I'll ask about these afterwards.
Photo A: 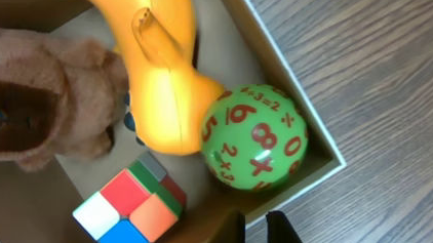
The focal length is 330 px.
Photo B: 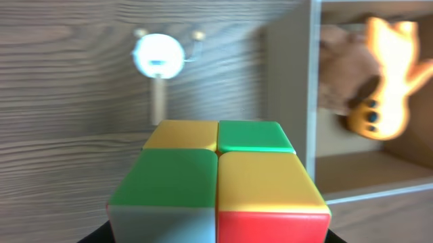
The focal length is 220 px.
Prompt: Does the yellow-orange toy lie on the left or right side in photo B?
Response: right

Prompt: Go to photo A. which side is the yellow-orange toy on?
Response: left

